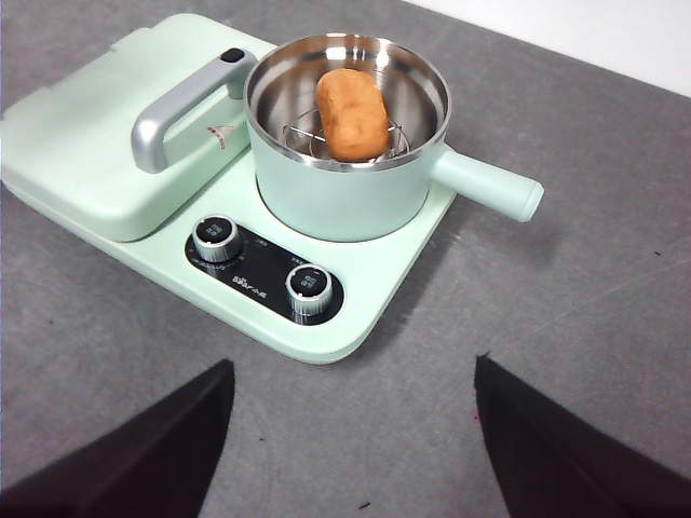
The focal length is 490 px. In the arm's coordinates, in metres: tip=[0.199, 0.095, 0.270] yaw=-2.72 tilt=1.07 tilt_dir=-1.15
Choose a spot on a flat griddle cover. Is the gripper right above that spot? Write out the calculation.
Flat griddle cover: pixel (98, 150)
Going straight down, the gripper lands: below the image
Offset right in the image: about -0.201 m
Offset up in the image: about 0.257 m
Image right, in the arm's axes = (cos(yaw), sin(yaw)) = (cos(-2.72), sin(-2.72)) = (-0.912, -0.409)
Image up, in the arm's axes = (-sin(yaw), cos(yaw)) = (0.409, -0.912)
Move = offset right * image right + offset up * image up = -0.201 * (-0.912, -0.409) + 0.257 * (0.409, -0.912) = (0.288, -0.152) m
New position = tip + move = (0.199, 0.095) + (0.288, -0.152) = (0.487, -0.057) m
Length of the move = sqrt(0.288^2 + (-0.152)^2) = 0.326 m
Lined up (within 0.02 m)? 0.326 >= 0.02, so no
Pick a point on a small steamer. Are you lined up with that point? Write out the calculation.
Small steamer: pixel (340, 182)
Going straight down, the gripper lands: below the image
Offset right in the image: about -0.008 m
Offset up in the image: about 0.199 m
Image right, in the arm's axes = (cos(yaw), sin(yaw)) = (cos(-2.72), sin(-2.72)) = (-0.912, -0.409)
Image up, in the arm's axes = (-sin(yaw), cos(yaw)) = (0.409, -0.912)
Move = offset right * image right + offset up * image up = -0.008 * (-0.912, -0.409) + 0.199 * (0.409, -0.912) = (0.089, -0.178) m
New position = tip + move = (0.199, 0.095) + (0.089, -0.178) = (0.288, -0.083) m
Length of the move = sqrt(0.089^2 + (-0.178)^2) = 0.199 m
Lined up (within 0.02 m)? 0.199 >= 0.02, so no
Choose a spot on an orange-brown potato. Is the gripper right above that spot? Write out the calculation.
Orange-brown potato: pixel (352, 113)
Going straight down, the gripper lands: below the image
Offset right in the image: about -0.001 m
Offset up in the image: about 0.257 m
Image right, in the arm's axes = (cos(yaw), sin(yaw)) = (cos(-2.72), sin(-2.72)) = (-0.912, -0.409)
Image up, in the arm's axes = (-sin(yaw), cos(yaw)) = (0.409, -0.912)
Move = offset right * image right + offset up * image up = -0.001 * (-0.912, -0.409) + 0.257 * (0.409, -0.912) = (0.106, -0.234) m
New position = tip + move = (0.199, 0.095) + (0.106, -0.234) = (0.305, -0.139) m
Length of the move = sqrt(0.106^2 + (-0.234)^2) = 0.257 m
Lined up (within 0.02 m)? 0.257 >= 0.02, so no
